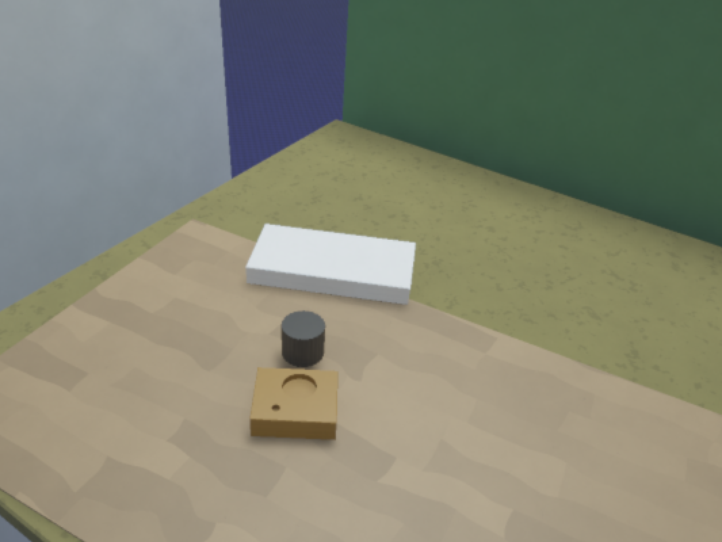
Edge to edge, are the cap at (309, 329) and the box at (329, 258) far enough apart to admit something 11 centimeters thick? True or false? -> False
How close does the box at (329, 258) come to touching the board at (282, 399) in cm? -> 12
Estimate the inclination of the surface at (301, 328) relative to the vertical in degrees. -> 90
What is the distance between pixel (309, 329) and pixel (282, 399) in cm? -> 7
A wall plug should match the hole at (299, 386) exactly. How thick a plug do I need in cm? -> 3
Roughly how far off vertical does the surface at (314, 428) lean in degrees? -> 1
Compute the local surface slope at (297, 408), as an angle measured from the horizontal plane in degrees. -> 0
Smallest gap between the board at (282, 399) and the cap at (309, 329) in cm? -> 2
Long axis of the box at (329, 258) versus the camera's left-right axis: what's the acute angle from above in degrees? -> 7
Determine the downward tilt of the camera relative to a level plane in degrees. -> 36
